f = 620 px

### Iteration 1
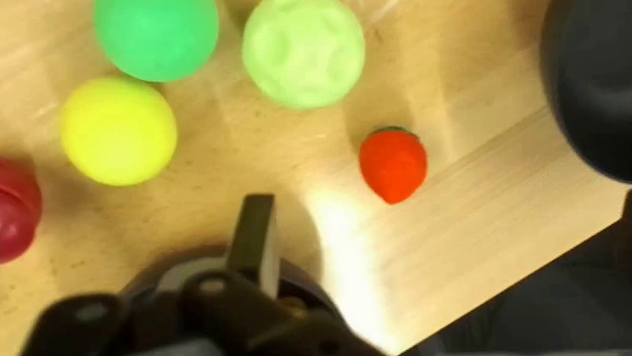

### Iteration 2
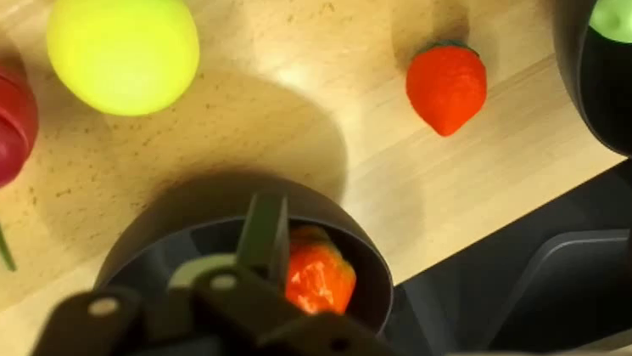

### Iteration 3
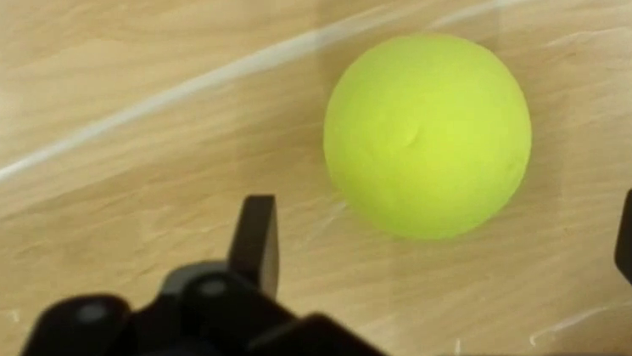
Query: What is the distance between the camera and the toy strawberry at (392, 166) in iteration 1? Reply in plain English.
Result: 0.374 m.
